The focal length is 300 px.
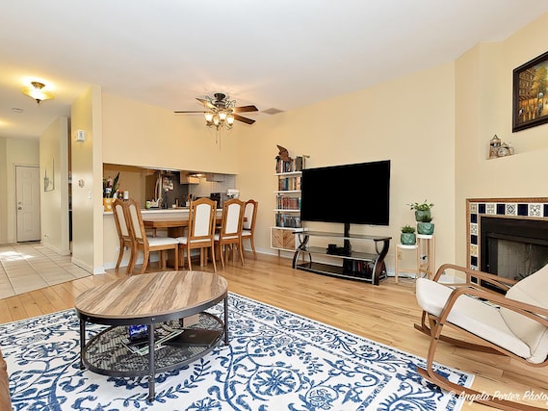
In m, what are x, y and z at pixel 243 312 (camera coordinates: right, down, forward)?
(-0.28, 0.97, 2.72)

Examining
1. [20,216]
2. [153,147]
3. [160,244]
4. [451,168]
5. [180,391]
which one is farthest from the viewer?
[20,216]

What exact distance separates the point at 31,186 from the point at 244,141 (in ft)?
19.5

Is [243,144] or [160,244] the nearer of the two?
[160,244]

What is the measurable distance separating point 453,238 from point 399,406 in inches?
101

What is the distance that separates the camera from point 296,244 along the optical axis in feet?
16.3

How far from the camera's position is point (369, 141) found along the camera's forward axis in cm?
426

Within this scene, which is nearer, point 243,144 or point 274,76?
point 274,76

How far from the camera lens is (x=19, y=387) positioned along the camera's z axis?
1646mm

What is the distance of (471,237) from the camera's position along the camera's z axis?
3241 millimetres

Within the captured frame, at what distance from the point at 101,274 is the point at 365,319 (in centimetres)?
355

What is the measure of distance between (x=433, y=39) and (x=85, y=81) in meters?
4.24

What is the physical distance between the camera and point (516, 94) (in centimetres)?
289

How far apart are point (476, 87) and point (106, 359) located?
402 centimetres

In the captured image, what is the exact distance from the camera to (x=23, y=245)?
716 centimetres

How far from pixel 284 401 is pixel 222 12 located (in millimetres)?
2867

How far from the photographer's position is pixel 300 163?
4929mm

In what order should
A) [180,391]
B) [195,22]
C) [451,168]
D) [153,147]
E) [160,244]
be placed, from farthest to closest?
[153,147]
[160,244]
[451,168]
[195,22]
[180,391]

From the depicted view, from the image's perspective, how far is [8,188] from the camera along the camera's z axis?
751cm

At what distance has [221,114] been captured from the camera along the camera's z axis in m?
3.97

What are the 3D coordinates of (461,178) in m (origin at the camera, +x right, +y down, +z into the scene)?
(2.14, -0.31, 3.36)

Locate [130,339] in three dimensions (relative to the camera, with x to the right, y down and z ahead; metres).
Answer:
(-0.88, 0.82, 1.86)

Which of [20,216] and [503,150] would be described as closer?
[503,150]
